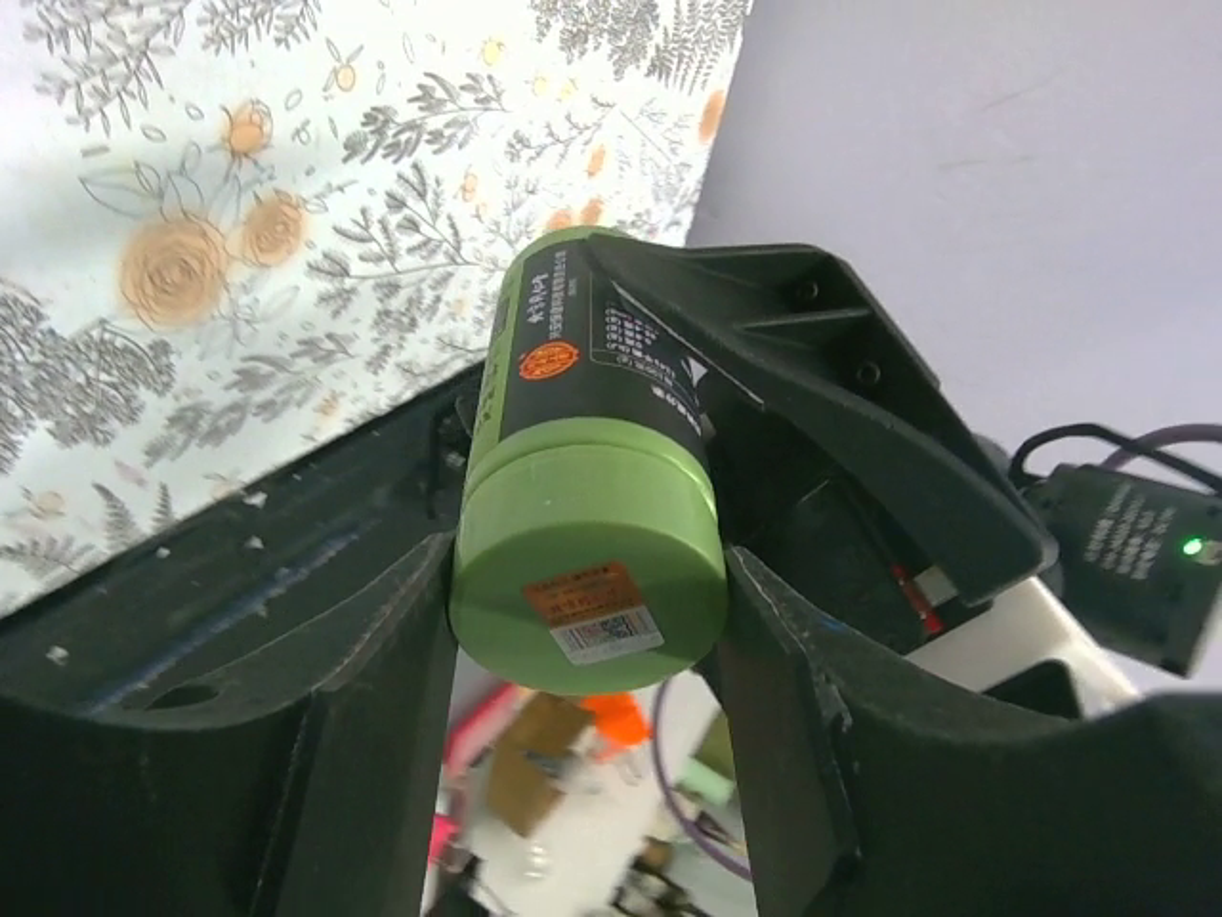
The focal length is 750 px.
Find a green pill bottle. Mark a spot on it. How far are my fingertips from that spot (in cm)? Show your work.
Where the fingertips would meet: at (589, 556), depth ≈ 14.9 cm
Green pill bottle: at (587, 591), depth ≈ 12.6 cm
Ahead = object depth - fingertip depth = 12.6 - 14.9 = -2.3 cm
Right of the fingertips ≈ 0.0 cm
Down from the fingertips ≈ 0.3 cm
Distance = √(ahead² + right² + down²) = √((-2.3)² + 0.0² + 0.3²) = 2.3 cm
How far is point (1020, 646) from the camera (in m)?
0.18
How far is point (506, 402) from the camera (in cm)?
14.6
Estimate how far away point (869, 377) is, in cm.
19.3
